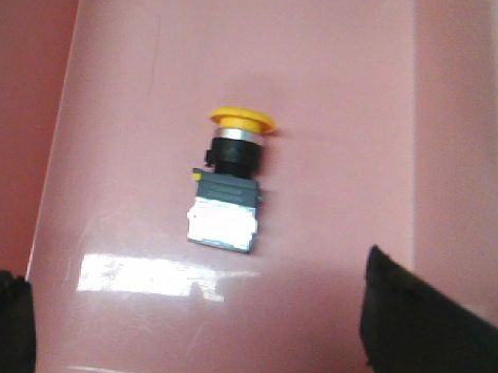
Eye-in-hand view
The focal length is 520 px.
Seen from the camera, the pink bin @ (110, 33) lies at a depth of 0.35 m.
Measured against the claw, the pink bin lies left.
